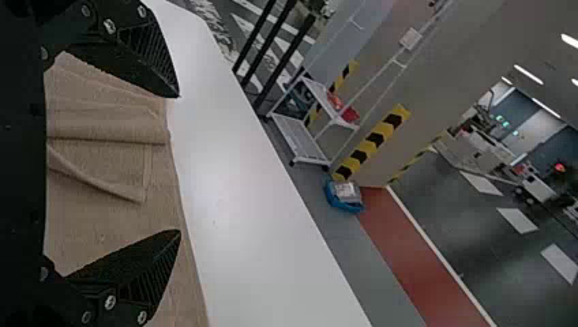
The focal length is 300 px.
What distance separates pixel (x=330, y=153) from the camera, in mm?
2543
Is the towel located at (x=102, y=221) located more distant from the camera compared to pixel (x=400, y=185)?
no
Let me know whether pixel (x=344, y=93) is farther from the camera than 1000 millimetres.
yes
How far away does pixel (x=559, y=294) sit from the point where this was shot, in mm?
3879
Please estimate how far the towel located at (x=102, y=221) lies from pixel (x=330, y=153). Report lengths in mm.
2300
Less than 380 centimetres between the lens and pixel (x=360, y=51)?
yes
